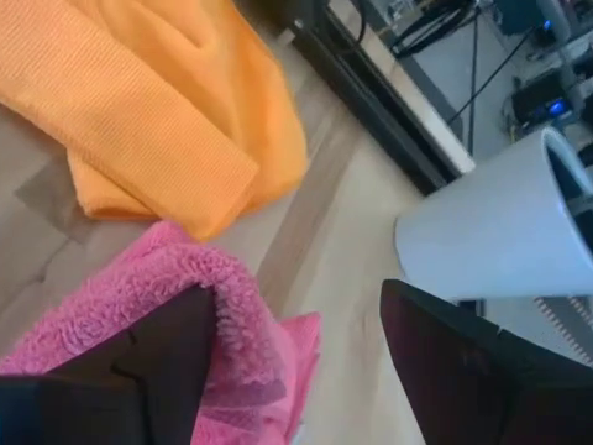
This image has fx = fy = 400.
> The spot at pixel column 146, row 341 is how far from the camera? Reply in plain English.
Seen from the camera, the spot at pixel column 146, row 341 lies at a depth of 6.6 cm.
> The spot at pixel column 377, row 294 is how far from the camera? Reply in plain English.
Seen from the camera, the spot at pixel column 377, row 294 lies at a depth of 34.2 cm.
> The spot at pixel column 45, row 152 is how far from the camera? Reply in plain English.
Seen from the camera, the spot at pixel column 45, row 152 lies at a depth of 19.0 cm.
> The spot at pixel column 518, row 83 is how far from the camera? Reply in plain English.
Seen from the camera, the spot at pixel column 518, row 83 lies at a depth of 414.9 cm.
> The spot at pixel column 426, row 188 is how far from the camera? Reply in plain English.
Seen from the camera, the spot at pixel column 426, row 188 lies at a depth of 45.9 cm.
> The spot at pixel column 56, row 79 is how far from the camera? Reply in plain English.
Seen from the camera, the spot at pixel column 56, row 79 lies at a depth of 19.1 cm.
